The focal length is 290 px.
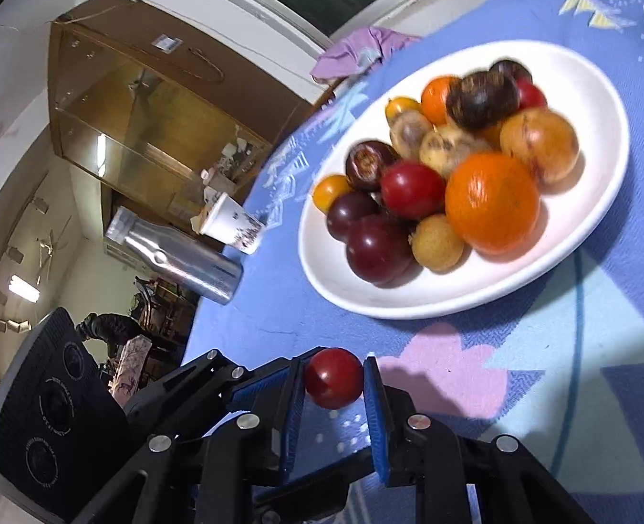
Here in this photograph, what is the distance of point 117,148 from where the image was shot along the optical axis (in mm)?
1339

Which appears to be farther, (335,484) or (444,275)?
(444,275)

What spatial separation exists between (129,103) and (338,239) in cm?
149.3

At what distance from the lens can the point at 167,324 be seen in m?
3.221

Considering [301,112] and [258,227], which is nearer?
[258,227]

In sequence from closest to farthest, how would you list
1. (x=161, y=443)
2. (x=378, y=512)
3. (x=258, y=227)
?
(x=161, y=443), (x=378, y=512), (x=258, y=227)

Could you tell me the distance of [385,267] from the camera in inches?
6.06

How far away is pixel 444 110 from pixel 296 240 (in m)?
0.219

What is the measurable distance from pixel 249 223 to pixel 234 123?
35.05 inches

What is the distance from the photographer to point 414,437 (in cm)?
6.8

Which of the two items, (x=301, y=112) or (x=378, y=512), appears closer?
(x=378, y=512)

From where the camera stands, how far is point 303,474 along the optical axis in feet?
0.530

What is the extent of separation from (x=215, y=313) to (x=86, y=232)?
476.0 centimetres

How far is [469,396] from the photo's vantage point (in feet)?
0.372

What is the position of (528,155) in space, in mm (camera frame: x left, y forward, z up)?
(-93, 104, 52)

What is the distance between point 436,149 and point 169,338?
369.2cm

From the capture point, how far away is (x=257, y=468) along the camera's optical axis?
0.061 metres

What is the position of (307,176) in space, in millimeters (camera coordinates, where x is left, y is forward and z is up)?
(21, 421, 126)

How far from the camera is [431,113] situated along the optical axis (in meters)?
0.183

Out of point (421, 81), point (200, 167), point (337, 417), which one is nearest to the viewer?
point (337, 417)

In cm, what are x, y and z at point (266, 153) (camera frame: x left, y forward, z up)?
(23.2, 115.7, 45.5)

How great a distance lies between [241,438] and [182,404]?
83 mm

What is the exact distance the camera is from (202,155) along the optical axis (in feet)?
4.864
